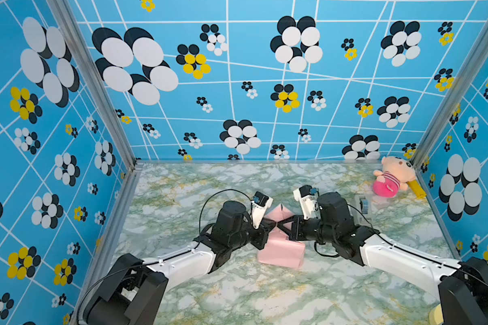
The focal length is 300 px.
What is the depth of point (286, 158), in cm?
127.6
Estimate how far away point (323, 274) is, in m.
0.93
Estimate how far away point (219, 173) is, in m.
1.20
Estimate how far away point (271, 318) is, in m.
0.84
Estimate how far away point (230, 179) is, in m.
1.18
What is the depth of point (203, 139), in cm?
119.9
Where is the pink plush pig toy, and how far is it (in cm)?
(395, 174), 109.5 cm
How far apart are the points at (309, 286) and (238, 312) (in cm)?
22.5
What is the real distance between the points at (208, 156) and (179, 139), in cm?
13.7
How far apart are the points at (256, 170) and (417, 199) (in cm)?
62.0
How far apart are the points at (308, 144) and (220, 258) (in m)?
0.70
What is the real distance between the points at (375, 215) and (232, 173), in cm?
56.1
